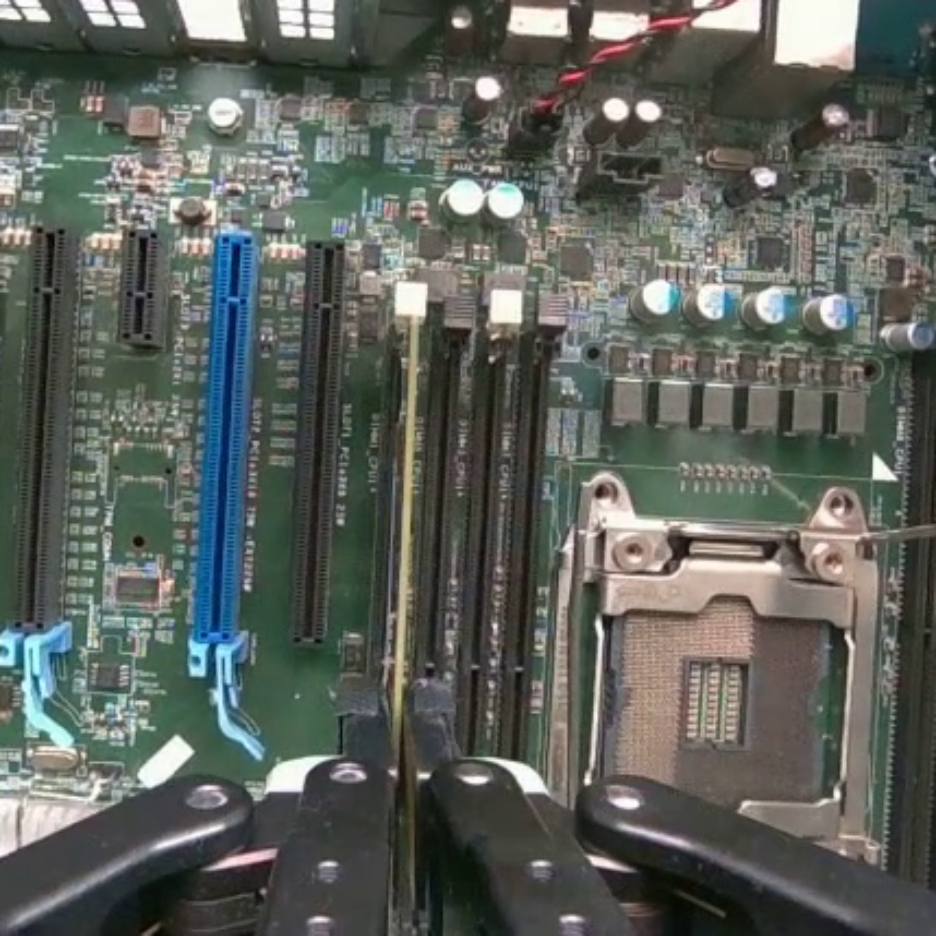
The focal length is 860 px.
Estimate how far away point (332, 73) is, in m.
0.20
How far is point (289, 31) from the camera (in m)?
0.18
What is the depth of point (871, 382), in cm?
20.1
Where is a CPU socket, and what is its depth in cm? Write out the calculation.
Pixel: (732, 686)
Edge pixels: (595, 666), (875, 668)
Size in pixels = sqrt((875 - 595)^2 + (668 - 666)^2) = 280 px
Physical size ≈ 6.7 cm
Distance from the camera = focal length * physical size / size in pixels = 860 * 6.7 / 280 = 20.6 cm
